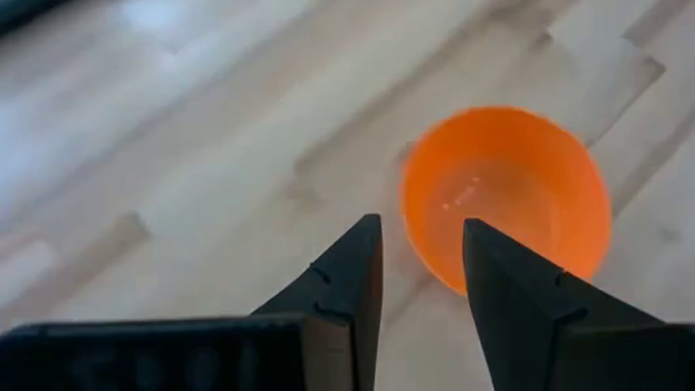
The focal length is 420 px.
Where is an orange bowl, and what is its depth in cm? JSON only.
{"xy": [508, 200], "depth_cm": 28.0}
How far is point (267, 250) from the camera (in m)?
0.265
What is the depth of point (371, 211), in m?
0.276
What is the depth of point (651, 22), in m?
0.345
